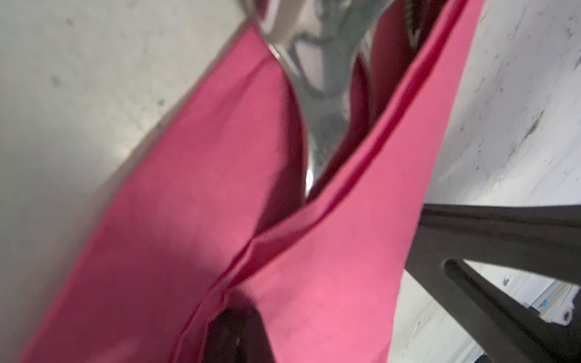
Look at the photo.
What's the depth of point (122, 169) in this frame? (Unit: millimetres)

approx. 61 mm

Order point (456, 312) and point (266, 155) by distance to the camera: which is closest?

point (266, 155)

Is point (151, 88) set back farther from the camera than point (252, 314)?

no

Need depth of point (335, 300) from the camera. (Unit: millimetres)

approx. 111 mm

